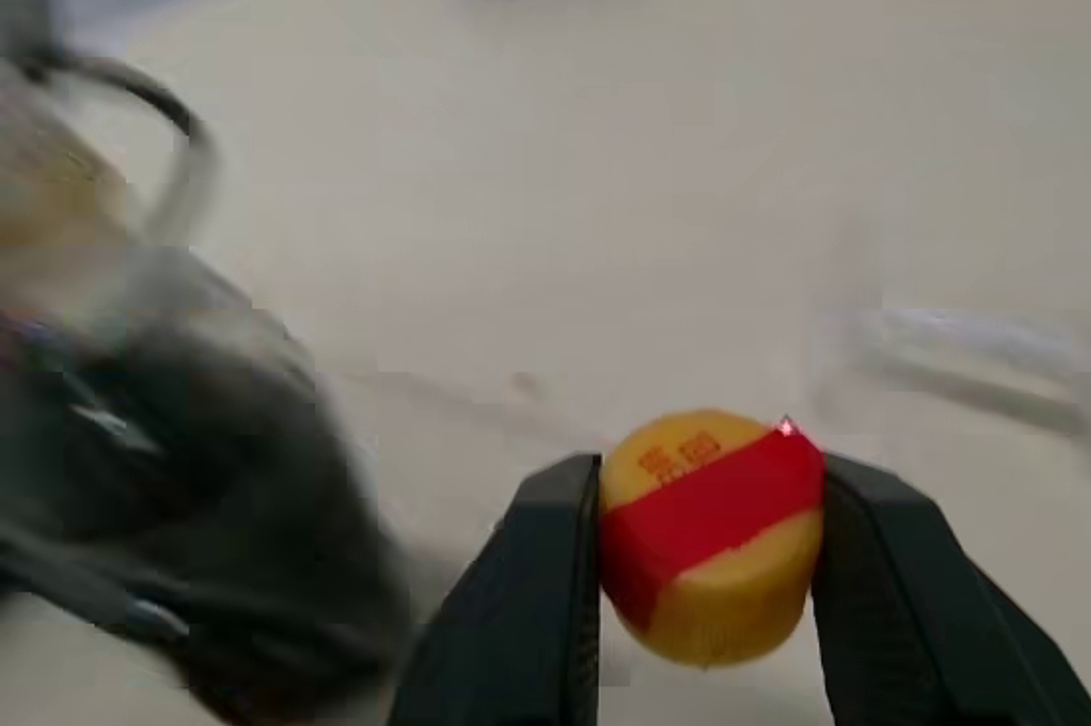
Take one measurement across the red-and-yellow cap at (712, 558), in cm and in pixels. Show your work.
Real size ≈ 3.0 cm
Edges: (712, 410), (712, 665)
Size in pixels = 665 - 410 = 255 px
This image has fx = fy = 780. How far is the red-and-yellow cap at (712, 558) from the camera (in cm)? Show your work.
Depth = focal length * real size / size in pixels = 780 * 3.0 / 255 = 9.2 cm
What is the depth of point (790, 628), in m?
0.089
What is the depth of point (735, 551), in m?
0.082
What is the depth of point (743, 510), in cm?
8.6
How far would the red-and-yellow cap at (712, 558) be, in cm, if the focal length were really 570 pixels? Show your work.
Depth = focal length * real size / size in pixels = 570 * 3.0 / 255 = 6.7 cm
